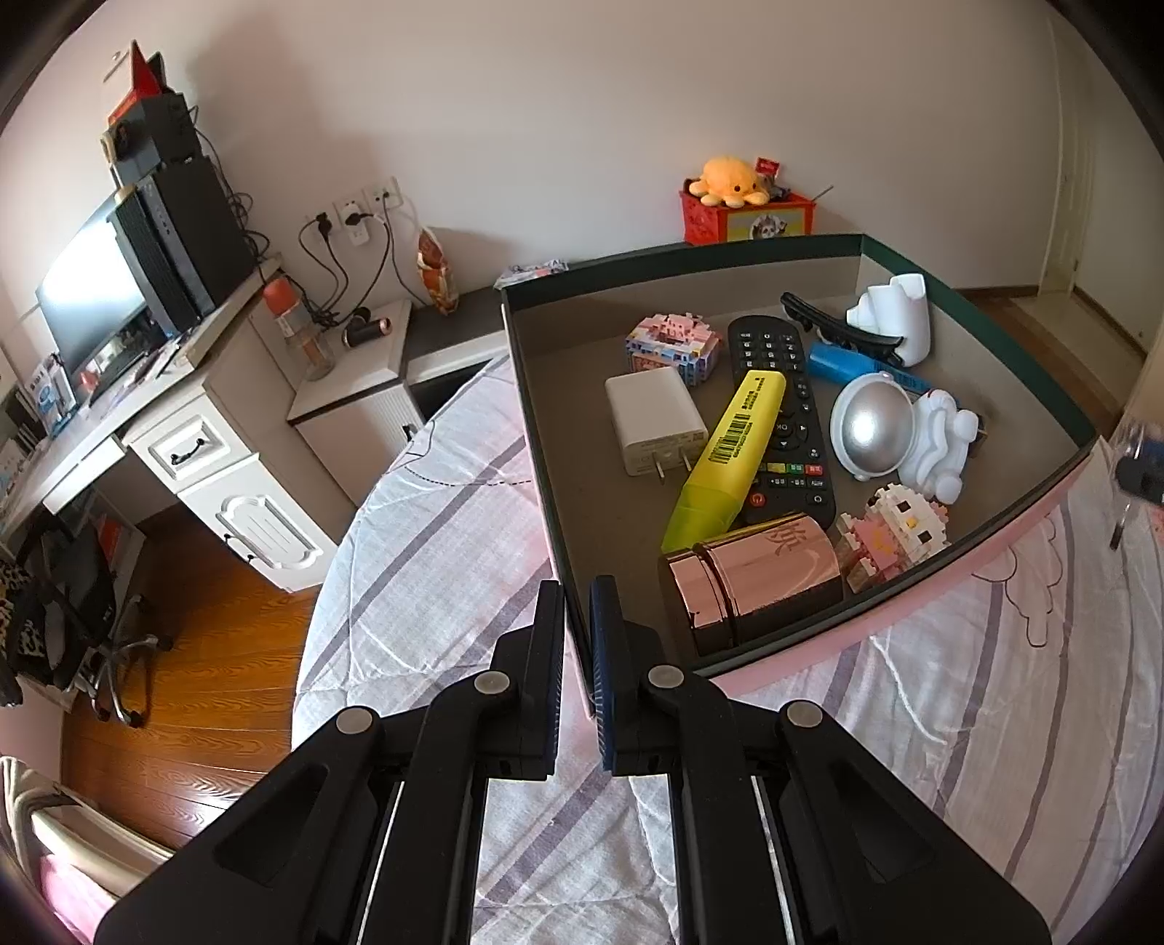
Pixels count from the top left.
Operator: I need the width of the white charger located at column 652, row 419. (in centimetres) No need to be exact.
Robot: 4 centimetres
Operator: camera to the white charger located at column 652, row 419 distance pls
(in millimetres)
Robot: 198 millimetres
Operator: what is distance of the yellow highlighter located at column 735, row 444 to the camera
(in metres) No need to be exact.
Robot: 0.18 metres
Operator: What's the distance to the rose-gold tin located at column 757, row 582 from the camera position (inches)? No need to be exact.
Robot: 5 inches
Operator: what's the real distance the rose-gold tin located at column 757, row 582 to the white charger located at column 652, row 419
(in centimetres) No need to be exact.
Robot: 10 centimetres
